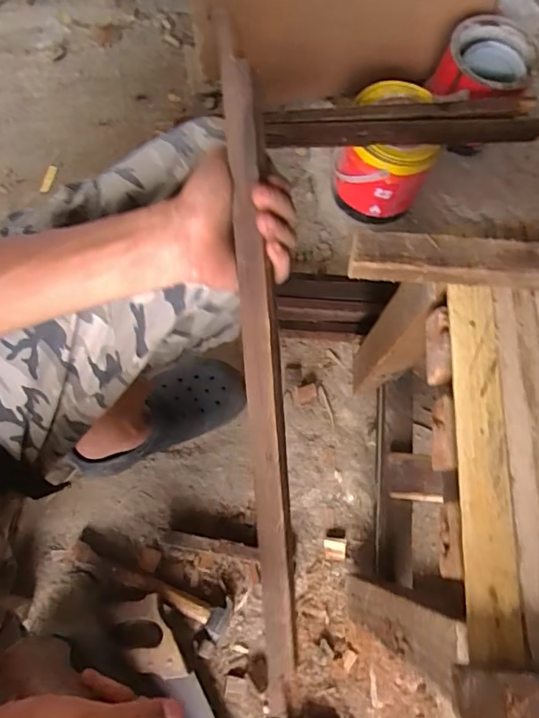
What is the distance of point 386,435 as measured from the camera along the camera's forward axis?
27.12 inches

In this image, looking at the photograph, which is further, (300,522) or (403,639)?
(300,522)

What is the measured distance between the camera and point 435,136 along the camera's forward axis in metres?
0.76

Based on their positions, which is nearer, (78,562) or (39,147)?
(78,562)

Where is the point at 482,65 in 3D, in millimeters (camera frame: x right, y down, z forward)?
(362, -499, 889)

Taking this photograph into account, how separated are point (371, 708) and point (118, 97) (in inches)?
43.28

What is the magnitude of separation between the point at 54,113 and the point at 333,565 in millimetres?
941

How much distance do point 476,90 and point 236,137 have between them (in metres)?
0.65

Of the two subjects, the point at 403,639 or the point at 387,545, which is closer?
the point at 403,639

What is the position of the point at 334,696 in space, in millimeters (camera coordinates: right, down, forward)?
(89, 463, 695)

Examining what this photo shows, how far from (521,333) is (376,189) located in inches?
18.50

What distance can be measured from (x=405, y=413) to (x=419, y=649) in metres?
0.32

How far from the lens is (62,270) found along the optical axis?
0.36 meters

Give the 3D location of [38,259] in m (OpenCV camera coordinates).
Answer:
(-0.165, -0.070, 0.363)

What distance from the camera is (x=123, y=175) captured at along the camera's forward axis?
0.43m

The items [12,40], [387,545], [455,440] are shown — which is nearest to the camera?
[455,440]

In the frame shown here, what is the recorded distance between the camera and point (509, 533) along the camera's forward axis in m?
0.37

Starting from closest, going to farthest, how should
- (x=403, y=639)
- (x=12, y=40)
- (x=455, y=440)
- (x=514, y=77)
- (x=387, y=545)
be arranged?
(x=455, y=440) → (x=403, y=639) → (x=387, y=545) → (x=514, y=77) → (x=12, y=40)

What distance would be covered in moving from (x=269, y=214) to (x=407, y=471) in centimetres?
41.6

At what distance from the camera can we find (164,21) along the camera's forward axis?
1.02 meters

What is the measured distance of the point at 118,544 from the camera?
0.75 meters

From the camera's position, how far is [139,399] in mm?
694

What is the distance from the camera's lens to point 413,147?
754 millimetres
